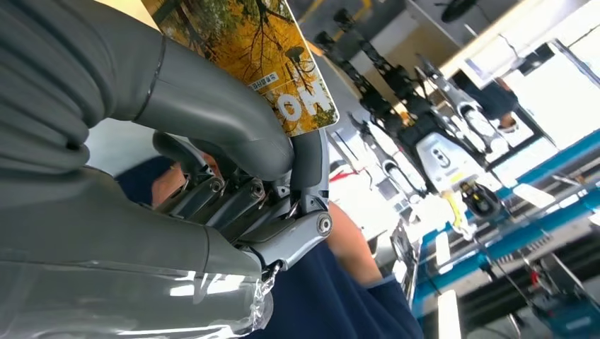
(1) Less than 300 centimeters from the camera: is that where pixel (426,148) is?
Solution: Yes
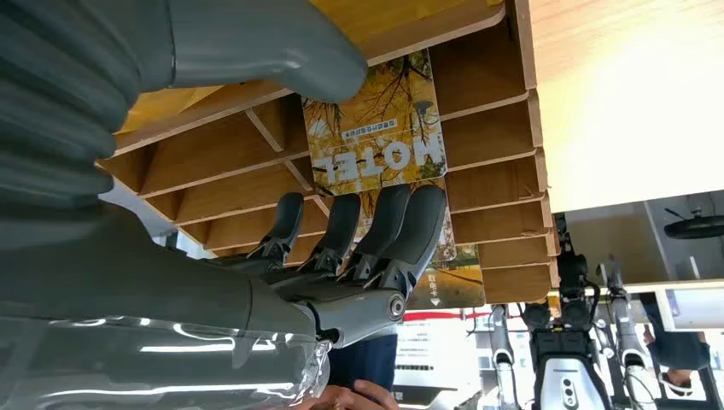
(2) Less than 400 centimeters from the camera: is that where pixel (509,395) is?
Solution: Yes
